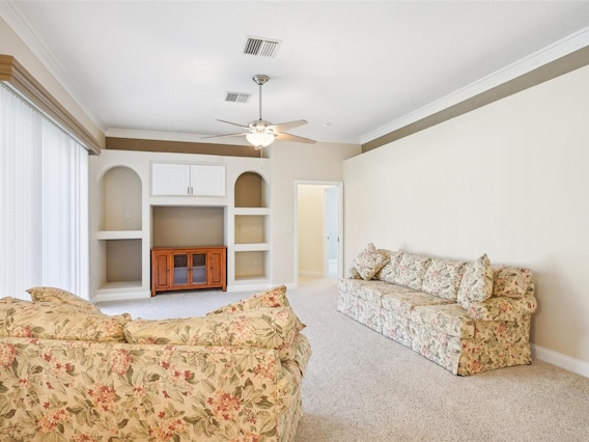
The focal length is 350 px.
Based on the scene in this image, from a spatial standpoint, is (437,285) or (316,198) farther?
(316,198)

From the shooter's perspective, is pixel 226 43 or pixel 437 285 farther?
pixel 437 285

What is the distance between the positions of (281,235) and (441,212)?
9.79 ft

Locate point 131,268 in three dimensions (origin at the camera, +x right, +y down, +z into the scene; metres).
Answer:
(-3.02, 0.87, 6.52)

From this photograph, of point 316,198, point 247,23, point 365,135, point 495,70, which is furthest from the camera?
point 316,198

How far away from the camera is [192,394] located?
1.53 m

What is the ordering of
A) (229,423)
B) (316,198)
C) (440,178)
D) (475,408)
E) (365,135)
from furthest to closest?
(316,198) > (365,135) > (440,178) > (475,408) > (229,423)

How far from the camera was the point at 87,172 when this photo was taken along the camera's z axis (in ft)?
16.7

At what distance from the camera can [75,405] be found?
1.57 m

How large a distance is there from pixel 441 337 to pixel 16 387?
2.96 m

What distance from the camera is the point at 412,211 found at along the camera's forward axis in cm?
495

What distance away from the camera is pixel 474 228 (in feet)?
12.8

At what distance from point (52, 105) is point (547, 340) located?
200 inches

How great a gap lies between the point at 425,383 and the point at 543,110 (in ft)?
8.58

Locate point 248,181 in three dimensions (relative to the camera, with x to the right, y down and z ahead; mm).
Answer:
(-923, -801, 7037)

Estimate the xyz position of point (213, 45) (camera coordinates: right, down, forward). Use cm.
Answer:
(-75, -161, 322)

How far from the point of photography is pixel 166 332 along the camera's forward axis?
158 centimetres

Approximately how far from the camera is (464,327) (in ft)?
9.45

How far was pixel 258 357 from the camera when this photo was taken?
1.50 meters

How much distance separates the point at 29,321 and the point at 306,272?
6.81m

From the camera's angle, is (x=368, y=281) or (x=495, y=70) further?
(x=368, y=281)

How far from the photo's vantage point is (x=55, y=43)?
3.17 metres

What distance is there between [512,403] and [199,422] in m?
2.19
